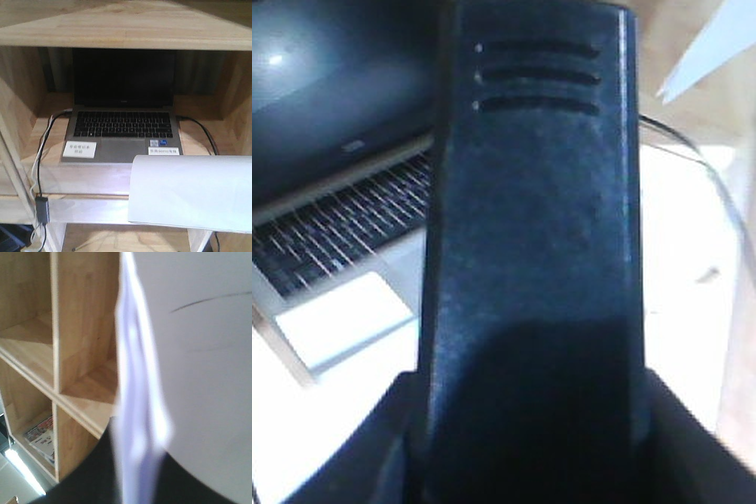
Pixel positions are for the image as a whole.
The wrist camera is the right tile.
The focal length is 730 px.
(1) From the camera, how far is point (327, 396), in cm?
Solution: Somewhere near 51.2 cm.
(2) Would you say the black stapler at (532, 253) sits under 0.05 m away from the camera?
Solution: No
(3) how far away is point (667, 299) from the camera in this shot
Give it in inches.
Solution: Point (667, 299) sits about 30.2 in away.
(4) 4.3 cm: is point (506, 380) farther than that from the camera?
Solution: Yes
